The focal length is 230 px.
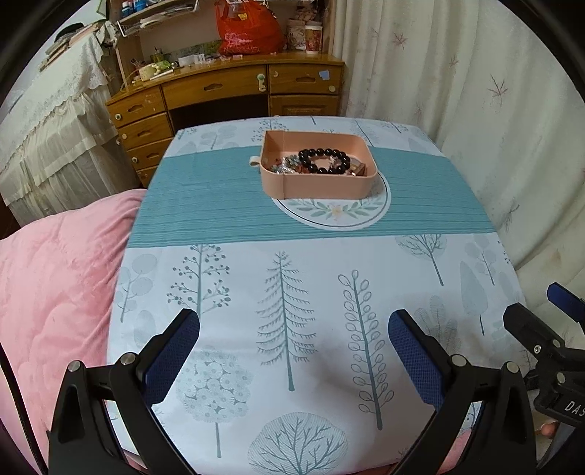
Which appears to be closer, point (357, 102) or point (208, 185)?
point (208, 185)

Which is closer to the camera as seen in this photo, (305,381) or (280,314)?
(305,381)

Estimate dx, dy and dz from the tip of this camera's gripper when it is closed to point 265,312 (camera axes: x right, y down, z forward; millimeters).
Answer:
(-28, 36, 108)

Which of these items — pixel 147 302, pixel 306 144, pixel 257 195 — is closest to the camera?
pixel 147 302

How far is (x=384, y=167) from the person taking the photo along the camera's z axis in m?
0.38

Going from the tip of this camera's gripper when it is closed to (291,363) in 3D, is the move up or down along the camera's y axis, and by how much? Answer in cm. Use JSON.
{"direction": "down", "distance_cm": 8.3}

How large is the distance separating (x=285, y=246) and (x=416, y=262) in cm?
17.9

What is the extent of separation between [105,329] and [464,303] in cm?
65.7

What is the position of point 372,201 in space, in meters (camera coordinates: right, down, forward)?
(0.126, -0.073, 0.330)

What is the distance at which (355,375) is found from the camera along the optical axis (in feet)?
0.66

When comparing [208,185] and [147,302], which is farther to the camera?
[208,185]

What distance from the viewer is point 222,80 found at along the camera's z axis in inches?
29.45

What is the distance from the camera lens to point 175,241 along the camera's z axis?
28.7cm

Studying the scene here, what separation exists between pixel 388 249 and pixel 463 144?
36.3cm

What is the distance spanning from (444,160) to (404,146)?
11.2 centimetres

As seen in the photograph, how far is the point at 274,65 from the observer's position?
72.5cm

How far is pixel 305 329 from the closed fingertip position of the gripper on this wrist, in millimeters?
112

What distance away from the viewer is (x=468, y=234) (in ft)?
0.99

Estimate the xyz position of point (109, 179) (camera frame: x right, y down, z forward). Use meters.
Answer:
(-1.024, -0.384, 0.915)

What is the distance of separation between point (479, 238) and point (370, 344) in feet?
0.94

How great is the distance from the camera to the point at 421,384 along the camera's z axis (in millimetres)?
68

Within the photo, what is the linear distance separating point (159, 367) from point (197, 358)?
0.17m

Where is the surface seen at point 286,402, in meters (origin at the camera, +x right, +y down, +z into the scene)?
(-0.004, 0.154, 0.187)

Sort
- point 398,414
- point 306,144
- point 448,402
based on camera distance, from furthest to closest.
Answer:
1. point 306,144
2. point 398,414
3. point 448,402

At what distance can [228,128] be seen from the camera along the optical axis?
1.488 ft

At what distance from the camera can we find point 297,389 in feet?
0.64

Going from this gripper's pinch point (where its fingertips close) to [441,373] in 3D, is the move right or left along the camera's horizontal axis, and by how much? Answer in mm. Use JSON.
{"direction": "right", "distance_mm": 54}
